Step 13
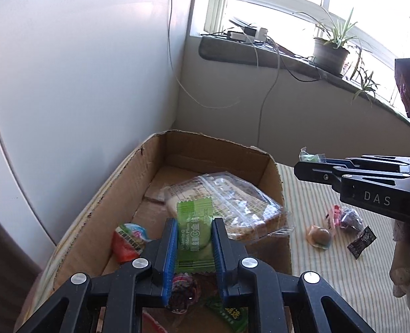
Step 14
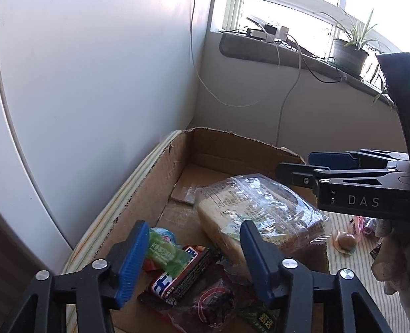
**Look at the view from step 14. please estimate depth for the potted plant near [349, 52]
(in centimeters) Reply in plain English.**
The scene depth at the potted plant near [349, 52] is 47.9 cm.

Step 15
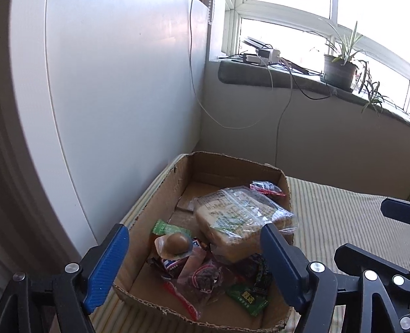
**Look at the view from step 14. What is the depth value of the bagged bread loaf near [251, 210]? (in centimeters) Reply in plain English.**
Relative to the camera, the bagged bread loaf near [251, 210] sits at a depth of 16.5 cm.

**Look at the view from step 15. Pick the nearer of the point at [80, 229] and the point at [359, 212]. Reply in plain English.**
Out of the point at [80, 229] and the point at [359, 212], closest to the camera is the point at [80, 229].

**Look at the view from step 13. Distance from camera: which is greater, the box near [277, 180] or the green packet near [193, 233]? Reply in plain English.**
Of the box near [277, 180] and the green packet near [193, 233], the more distant from the viewpoint is the box.

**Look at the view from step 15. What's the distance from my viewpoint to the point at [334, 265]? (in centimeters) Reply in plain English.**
Measured from the camera, the point at [334, 265] is 23.4 cm away.

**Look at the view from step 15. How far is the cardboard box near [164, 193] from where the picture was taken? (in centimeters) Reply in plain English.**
The estimated depth of the cardboard box near [164, 193] from the camera is 27.4 cm.

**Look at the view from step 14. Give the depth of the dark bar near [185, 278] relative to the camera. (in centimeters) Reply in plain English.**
The distance between the lens and the dark bar near [185, 278] is 14.0 cm.

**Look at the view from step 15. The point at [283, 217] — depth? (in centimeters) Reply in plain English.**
The picture puts the point at [283, 217] at a depth of 20.8 cm.

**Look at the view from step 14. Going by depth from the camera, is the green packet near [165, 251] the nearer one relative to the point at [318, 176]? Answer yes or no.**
No.

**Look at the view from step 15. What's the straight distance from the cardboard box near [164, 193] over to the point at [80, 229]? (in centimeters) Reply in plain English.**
The distance of the cardboard box near [164, 193] from the point at [80, 229] is about 12.2 cm.

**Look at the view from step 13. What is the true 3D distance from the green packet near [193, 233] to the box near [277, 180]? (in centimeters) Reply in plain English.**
The vector from the green packet near [193, 233] to the box near [277, 180] has a length of 15.6 cm.

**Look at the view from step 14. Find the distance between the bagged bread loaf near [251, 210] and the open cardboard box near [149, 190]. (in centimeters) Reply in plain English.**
The 3D distance between the bagged bread loaf near [251, 210] and the open cardboard box near [149, 190] comes to 9.5 cm.

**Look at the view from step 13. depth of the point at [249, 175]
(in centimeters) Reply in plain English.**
The estimated depth of the point at [249, 175] from the camera is 30.0 cm.

